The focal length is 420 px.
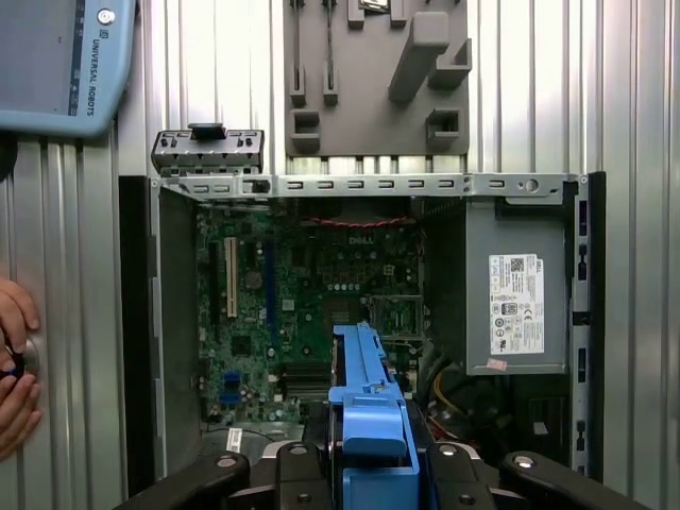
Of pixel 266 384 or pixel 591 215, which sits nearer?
pixel 591 215

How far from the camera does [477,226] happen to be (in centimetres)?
32.3

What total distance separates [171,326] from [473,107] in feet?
1.30

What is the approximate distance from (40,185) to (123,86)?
0.15 m

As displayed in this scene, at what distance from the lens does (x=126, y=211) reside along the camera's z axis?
0.30 m

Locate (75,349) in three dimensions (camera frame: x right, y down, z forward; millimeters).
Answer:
(-305, 102, 480)

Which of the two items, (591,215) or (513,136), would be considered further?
(513,136)

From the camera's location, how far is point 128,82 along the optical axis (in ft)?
1.54

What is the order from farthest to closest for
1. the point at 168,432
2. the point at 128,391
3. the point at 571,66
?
1. the point at 571,66
2. the point at 168,432
3. the point at 128,391

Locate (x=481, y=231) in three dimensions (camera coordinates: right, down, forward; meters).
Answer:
(0.109, -0.023, 0.323)

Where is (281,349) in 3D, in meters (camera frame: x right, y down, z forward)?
(-0.065, 0.098, 0.464)

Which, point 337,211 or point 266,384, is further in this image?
point 266,384

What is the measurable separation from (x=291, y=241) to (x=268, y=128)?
0.13 meters

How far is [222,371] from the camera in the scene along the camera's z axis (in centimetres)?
46.4

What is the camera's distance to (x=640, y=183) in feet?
1.59

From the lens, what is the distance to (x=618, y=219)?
487mm

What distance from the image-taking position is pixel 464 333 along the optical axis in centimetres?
32.9

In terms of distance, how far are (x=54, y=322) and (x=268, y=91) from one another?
0.36 meters

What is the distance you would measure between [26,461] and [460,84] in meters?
0.66

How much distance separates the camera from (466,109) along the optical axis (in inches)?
18.73

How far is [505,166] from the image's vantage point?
0.48 metres

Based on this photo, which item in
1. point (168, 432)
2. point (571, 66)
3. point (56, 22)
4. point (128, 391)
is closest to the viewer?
point (128, 391)

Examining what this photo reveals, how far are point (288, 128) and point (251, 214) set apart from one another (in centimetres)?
10.5
